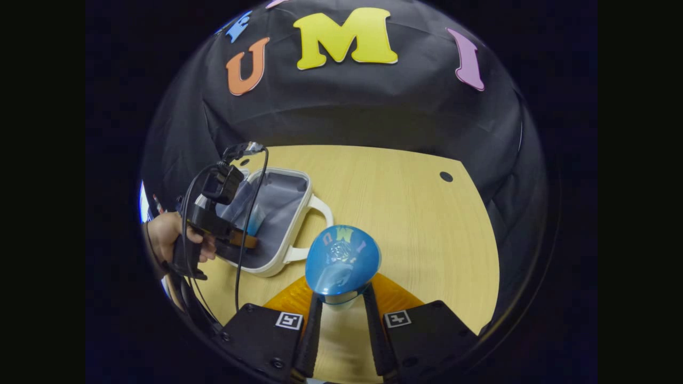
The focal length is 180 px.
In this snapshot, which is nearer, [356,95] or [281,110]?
[356,95]

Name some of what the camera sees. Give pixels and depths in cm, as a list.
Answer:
- blue bottle (343, 258): 8.3 cm
- suitcase (277, 213): 41.8 cm
- wooden table (405, 213): 41.4 cm

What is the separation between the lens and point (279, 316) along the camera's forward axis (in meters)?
0.061

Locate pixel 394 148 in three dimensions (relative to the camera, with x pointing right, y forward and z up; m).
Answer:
(0.212, 0.647, 0.225)

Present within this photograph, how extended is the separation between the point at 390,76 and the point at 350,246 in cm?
59.6

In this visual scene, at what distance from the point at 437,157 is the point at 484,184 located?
366 mm

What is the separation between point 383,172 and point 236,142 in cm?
93.7

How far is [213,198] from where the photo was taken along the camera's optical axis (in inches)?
8.29

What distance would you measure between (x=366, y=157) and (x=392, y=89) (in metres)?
0.312

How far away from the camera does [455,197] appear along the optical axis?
447 millimetres

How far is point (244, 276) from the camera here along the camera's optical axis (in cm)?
28.5

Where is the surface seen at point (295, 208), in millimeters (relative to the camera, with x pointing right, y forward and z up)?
(-124, 424, -37)

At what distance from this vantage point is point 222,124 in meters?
0.765

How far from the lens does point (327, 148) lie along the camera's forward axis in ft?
2.236

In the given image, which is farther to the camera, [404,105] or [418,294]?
[404,105]

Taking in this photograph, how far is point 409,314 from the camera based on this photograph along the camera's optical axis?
0.060 metres

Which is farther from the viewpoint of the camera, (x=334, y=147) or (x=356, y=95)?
(x=334, y=147)

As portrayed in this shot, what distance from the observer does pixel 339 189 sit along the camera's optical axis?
1.602ft
